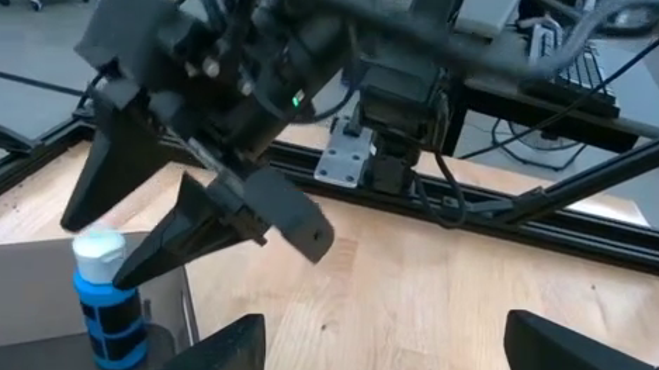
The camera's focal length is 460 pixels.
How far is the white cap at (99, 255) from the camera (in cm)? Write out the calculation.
Actual size ≈ 3.2 cm
Endpoints: (99, 228), (99, 283)
Size in pixels = 283 − 228 = 55 px
Distance from the camera = focal length × actual size / size in pixels = 460 × 3.2 / 55 = 26.8 cm
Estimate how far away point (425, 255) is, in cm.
47.1
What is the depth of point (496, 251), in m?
0.496
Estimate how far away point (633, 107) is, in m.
0.736
